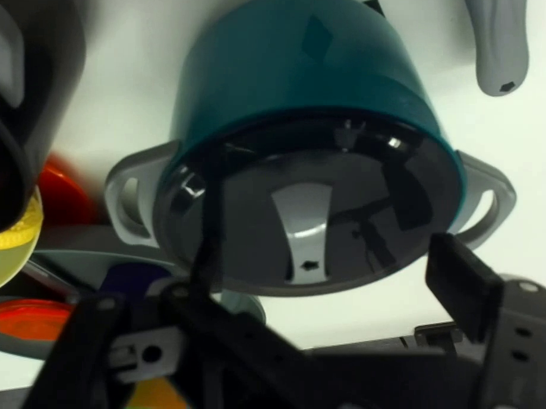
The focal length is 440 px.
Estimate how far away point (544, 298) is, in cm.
11.3
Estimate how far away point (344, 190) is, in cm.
14.1
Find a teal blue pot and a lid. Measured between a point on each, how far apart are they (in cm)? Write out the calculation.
Teal blue pot: at (305, 126), depth ≈ 12.3 cm
Lid: at (344, 181), depth ≈ 13.8 cm
Offset across the image ≈ 2.1 cm
Depth offset = 13.8 - 12.3 = 1.5 cm
Straight-line distance = sqrt(offset across the image^2 + depth offset^2) = sqrt(2.1^2 + 1.5^2) = 2.6 cm
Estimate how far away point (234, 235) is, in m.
0.156
